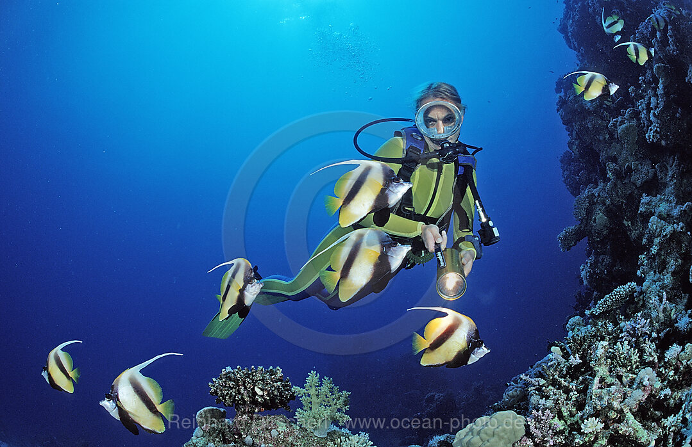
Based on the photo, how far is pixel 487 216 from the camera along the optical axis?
3.31 metres

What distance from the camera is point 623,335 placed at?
316cm

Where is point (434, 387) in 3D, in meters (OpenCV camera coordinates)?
(3.93, 7.27, 15.56)

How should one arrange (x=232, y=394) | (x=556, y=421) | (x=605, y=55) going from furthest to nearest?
(x=605, y=55) → (x=232, y=394) → (x=556, y=421)

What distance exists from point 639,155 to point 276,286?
6.41 metres

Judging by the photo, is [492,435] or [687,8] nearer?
[492,435]

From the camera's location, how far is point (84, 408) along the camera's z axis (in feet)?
72.6

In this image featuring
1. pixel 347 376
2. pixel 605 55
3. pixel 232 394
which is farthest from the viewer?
pixel 347 376

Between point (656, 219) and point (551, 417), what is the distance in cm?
324

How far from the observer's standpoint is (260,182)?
46688 millimetres

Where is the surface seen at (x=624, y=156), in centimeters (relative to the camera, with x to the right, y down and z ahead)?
(494, -119, 621)

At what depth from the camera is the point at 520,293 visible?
37156mm

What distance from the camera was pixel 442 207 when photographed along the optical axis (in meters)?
3.68

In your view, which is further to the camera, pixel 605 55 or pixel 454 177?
pixel 605 55

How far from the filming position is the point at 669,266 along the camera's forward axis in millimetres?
3973

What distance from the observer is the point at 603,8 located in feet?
24.8

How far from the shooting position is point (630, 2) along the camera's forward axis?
22.3 ft

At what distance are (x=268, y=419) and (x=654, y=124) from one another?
628 centimetres

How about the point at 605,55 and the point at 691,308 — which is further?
the point at 605,55

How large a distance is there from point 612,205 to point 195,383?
117 ft

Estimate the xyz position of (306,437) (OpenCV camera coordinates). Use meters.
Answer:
(-0.36, 1.95, 3.21)

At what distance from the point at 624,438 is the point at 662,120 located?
4573 millimetres

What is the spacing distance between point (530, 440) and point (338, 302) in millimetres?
2147
